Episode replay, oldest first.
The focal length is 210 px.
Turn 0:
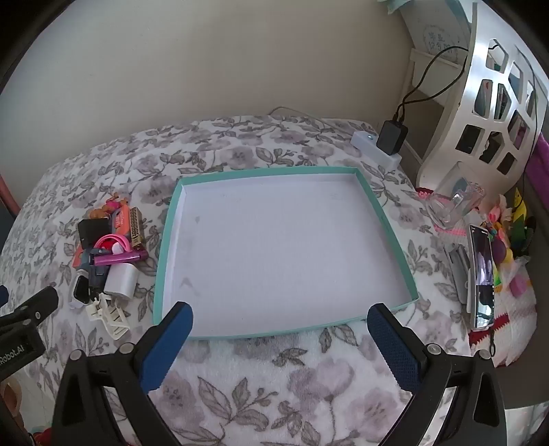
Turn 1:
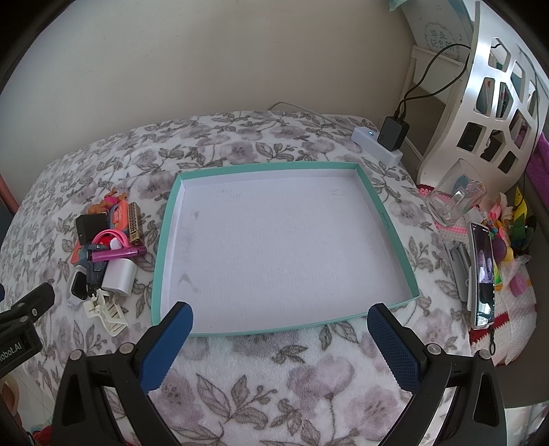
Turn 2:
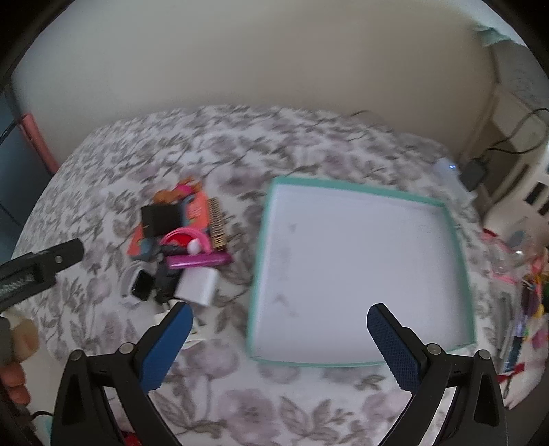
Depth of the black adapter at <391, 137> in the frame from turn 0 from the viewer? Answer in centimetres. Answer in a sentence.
The photo places the black adapter at <391, 137> in the frame from turn 0 at a depth of 33.7 cm.

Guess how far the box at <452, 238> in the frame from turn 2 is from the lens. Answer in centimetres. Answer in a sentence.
The distance from the camera to the box at <452, 238> in the frame from turn 2 is 25.4 cm.

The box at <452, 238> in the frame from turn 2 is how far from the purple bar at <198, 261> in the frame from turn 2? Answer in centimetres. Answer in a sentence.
Measured in 3D, the distance from the purple bar at <198, 261> in the frame from turn 2 to the box at <452, 238> in the frame from turn 2 is 37.3 cm.

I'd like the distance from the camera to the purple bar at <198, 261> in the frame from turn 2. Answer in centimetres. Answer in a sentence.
The distance from the camera to the purple bar at <198, 261> in the frame from turn 2 is 22.3 cm.

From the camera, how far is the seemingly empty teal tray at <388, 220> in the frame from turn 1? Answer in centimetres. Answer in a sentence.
Judging by eye, the seemingly empty teal tray at <388, 220> in the frame from turn 1 is 26.3 cm from the camera.

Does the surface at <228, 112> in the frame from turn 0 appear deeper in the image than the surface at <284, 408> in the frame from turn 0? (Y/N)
Y

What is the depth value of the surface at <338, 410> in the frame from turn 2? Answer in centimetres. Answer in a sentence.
Measured from the camera, the surface at <338, 410> in the frame from turn 2 is 17.1 cm away.

